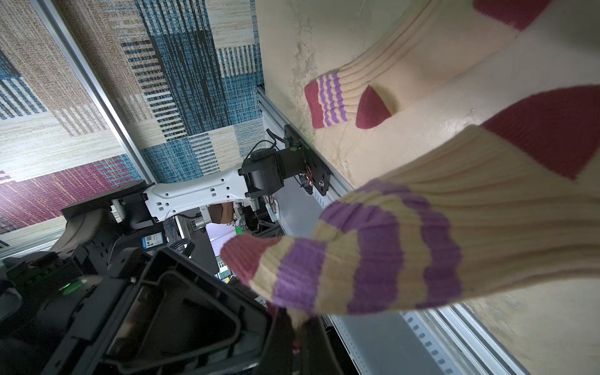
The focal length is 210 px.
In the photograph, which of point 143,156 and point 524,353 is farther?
point 143,156

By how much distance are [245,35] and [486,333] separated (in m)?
0.727

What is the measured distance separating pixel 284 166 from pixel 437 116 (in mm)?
313

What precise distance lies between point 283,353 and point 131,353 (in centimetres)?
7.3

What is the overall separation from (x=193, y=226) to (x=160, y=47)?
0.629 metres

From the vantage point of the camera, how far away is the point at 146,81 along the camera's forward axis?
1.777 feet

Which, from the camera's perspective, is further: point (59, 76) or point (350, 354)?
point (350, 354)

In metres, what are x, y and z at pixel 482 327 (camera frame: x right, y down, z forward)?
(0.199, 0.141, 0.224)

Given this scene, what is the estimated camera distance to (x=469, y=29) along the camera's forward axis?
15.7cm

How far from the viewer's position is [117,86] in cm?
52.1

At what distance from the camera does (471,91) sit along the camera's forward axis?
0.550ft

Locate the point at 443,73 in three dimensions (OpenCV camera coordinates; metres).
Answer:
(0.127, -0.090, 0.182)

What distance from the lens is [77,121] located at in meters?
0.523

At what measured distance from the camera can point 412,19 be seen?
7.49 inches

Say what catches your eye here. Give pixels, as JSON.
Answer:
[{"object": "purple-striped sock", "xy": [389, 254]}]

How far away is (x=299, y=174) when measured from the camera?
49.9 cm

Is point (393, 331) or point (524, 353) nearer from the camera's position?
point (524, 353)

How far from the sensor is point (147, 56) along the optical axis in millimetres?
514
